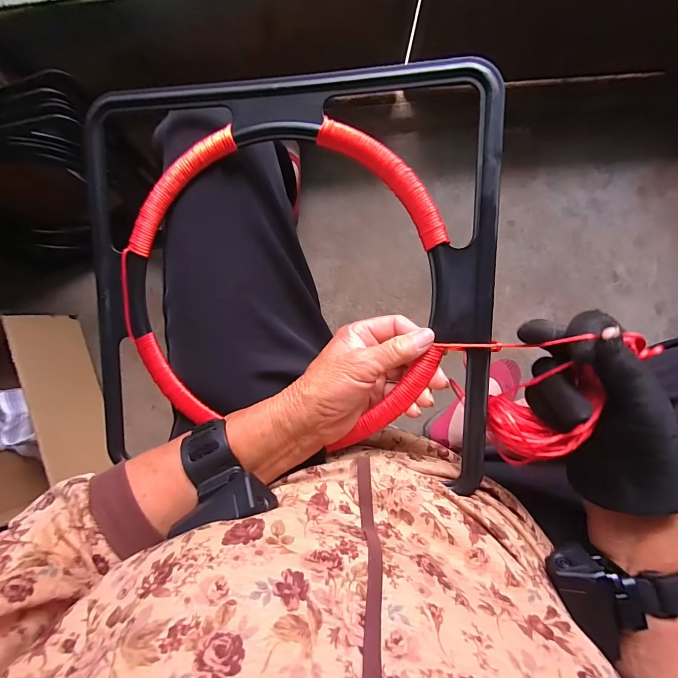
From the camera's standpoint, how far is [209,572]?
0.580 ft

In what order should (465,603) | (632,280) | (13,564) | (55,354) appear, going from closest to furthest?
(465,603) → (13,564) → (55,354) → (632,280)

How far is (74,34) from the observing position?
23.50 inches

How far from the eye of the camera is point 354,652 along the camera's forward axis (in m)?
0.16

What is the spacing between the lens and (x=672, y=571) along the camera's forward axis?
0.790 feet

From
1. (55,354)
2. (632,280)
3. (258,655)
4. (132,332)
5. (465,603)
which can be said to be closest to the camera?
(258,655)

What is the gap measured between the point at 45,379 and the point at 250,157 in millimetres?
676

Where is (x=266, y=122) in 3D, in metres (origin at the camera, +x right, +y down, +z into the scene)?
(-0.058, -0.173, 0.285)

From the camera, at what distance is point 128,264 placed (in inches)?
12.20

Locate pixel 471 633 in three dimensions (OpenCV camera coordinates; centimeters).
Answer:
(6.2, 13.8, 16.7)

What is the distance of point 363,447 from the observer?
0.32 m

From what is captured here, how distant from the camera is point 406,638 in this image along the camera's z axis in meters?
0.16

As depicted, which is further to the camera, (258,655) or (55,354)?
(55,354)

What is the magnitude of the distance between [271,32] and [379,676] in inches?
33.70

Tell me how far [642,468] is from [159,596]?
0.29m

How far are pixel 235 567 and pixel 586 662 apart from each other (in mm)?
174

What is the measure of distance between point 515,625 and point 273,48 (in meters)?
0.87

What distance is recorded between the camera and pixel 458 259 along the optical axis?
0.872 feet

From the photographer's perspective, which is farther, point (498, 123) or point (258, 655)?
point (498, 123)

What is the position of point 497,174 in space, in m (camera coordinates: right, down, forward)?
(0.111, -0.115, 0.251)

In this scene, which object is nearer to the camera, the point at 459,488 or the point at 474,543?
the point at 474,543

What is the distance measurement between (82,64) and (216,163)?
613mm

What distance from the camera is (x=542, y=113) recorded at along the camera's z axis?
2.584 feet
